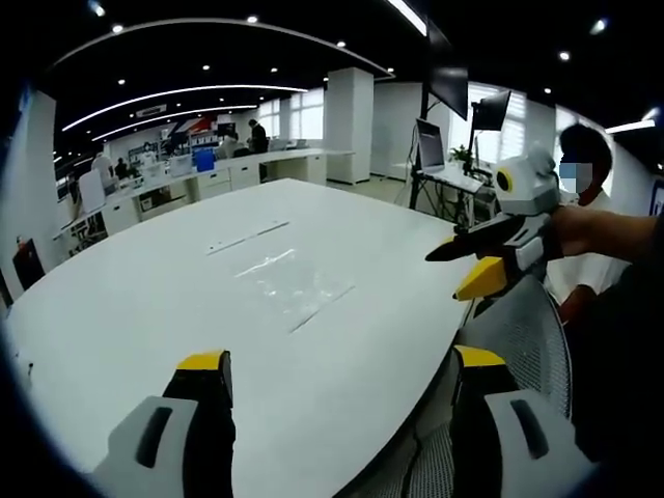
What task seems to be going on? Grippers seem to be getting ready to handle the clear plastic item on the table, though the exact task isn't clear.
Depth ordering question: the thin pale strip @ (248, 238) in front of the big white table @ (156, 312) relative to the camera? Nope.
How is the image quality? The image is somewhat soft, with strong fisheye distortion and dark edges.
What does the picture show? A wide-angle view of an office-like room, with gripper fingers over a white table holding a clear plastic item, and a person at the right beside another gripper.
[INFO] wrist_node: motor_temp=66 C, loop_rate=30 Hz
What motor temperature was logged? 66 C
